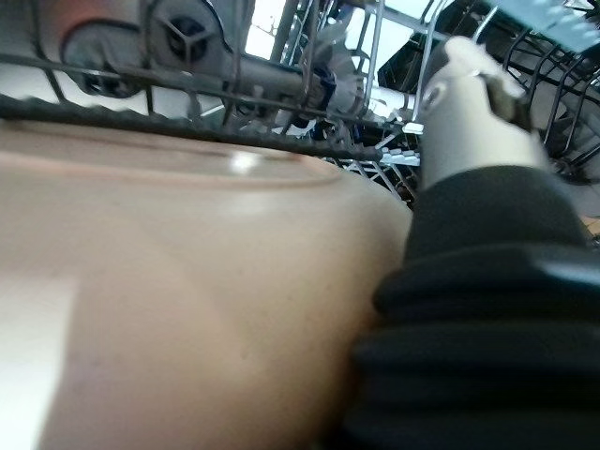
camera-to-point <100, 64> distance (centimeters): 12.9
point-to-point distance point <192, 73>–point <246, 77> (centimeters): 2.8
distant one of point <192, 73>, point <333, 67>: point <333, 67>
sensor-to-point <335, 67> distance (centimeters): 16.7
